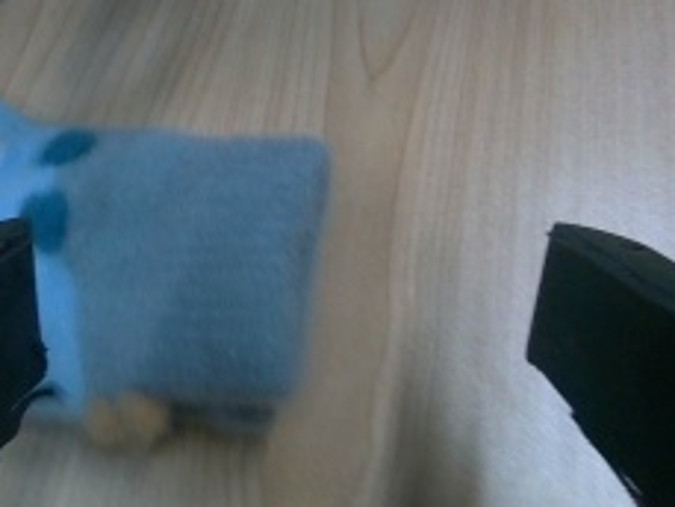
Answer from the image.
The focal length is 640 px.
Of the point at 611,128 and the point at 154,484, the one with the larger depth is the point at 611,128.
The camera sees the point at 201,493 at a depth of 13.8 centimeters.
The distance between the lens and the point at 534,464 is 14.0 centimeters.
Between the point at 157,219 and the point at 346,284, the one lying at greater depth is the point at 346,284.
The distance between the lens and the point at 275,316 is 12.5 centimeters.
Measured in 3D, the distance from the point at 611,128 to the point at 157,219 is 11.5 centimeters.
